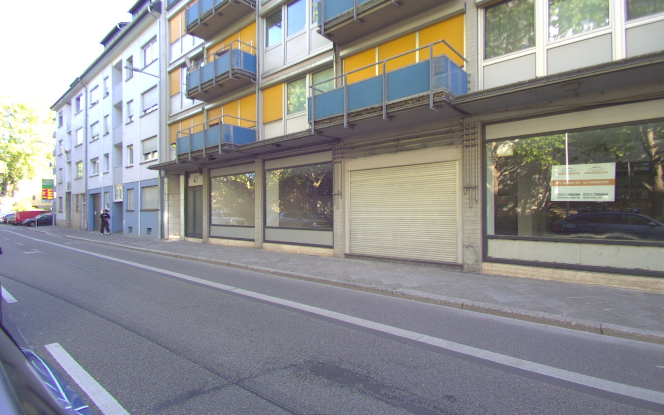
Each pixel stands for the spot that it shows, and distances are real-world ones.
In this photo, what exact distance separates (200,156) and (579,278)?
12.4m

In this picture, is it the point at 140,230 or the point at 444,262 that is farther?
the point at 140,230

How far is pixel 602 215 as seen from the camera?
1730 cm

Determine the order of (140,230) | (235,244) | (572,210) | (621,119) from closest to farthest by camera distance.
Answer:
(621,119)
(235,244)
(572,210)
(140,230)

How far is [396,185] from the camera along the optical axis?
936 centimetres

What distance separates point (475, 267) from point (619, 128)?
379 centimetres

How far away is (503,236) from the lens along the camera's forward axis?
7.53m

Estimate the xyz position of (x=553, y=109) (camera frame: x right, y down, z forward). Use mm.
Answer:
(4595, -1905, 7005)

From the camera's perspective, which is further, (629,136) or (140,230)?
(140,230)

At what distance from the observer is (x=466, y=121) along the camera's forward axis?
8.00 metres

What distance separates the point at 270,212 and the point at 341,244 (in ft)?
13.3

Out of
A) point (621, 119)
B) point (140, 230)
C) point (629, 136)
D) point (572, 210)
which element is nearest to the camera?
point (621, 119)

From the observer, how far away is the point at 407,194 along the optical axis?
911 centimetres

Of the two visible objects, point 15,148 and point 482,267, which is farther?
point 15,148

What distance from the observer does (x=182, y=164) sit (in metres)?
15.6

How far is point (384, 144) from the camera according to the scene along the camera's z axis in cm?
961

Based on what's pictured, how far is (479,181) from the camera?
7.80 m

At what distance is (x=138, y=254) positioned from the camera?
46.9ft

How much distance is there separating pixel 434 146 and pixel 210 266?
7.22 m

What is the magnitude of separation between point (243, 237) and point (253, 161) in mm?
3018

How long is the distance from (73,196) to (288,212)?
982 inches

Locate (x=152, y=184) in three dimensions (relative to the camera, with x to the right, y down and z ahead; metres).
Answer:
(-10.00, -1.20, 19.77)

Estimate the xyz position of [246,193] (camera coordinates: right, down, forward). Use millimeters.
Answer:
(-4051, -606, 17353)
